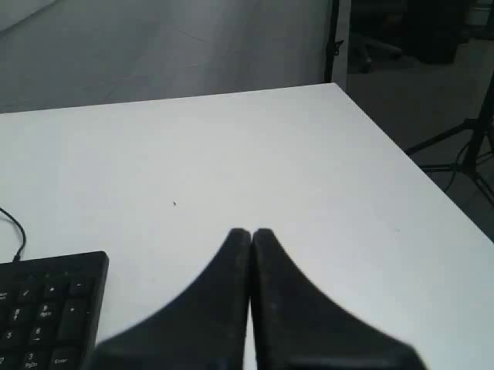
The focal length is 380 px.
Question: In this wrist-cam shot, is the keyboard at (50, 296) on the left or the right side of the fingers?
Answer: Left

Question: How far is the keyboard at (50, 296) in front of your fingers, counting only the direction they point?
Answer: Approximately 14.9 cm

